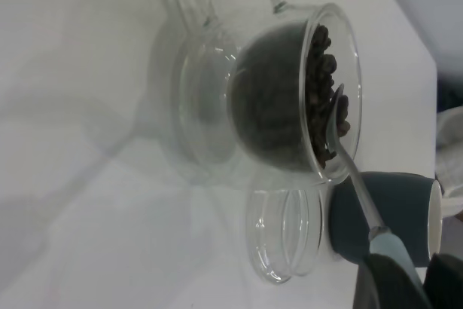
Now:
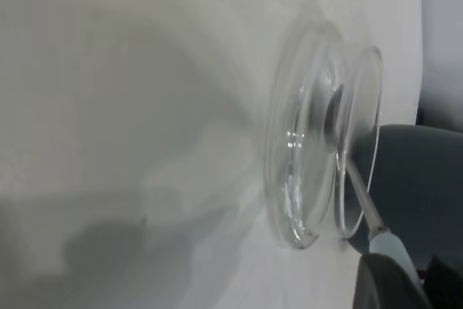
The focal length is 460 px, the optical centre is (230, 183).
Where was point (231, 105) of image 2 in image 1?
[222, 246]
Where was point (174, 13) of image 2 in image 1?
[187, 236]
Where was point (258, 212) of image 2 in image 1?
[251, 282]
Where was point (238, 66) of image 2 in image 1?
[222, 228]
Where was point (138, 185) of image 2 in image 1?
[185, 304]
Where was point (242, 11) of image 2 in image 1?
[218, 206]
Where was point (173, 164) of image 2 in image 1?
[198, 288]
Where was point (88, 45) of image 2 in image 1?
[159, 271]
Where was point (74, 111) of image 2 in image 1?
[159, 294]
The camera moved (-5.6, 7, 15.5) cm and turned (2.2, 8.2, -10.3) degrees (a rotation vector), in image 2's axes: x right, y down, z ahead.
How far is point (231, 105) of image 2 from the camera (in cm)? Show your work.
In image 1: (222, 246)
Lens distortion: small
With the camera's turn undone = (222, 246) rotated by (-2.2, -8.2, 10.3) degrees = (143, 257)
Shift in y = 257 - 105 = 152 px
Pixels from centre = 257 - 183 = 74 px
Depth = (focal length * move down - pixels from centre * move ahead) / shift = (460 * 7 - 74 * 15.5) / 152 = (3220 - 1147) / 152 = 2073 / 152 = 13.6 cm
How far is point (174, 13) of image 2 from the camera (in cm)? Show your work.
In image 1: (187, 236)
Lens distortion: small
With the camera's turn undone = (187, 236) rotated by (-2.2, -8.2, 10.3) degrees = (108, 241)
Shift in y = 241 - 13 = 228 px
Pixels from centre = 241 - 183 = 58 px
Depth = (focal length * move down - pixels from centre * move ahead) / shift = (460 * 7 - 58 * 15.5) / 228 = (3220 - 899) / 228 = 2321 / 228 = 10.2 cm
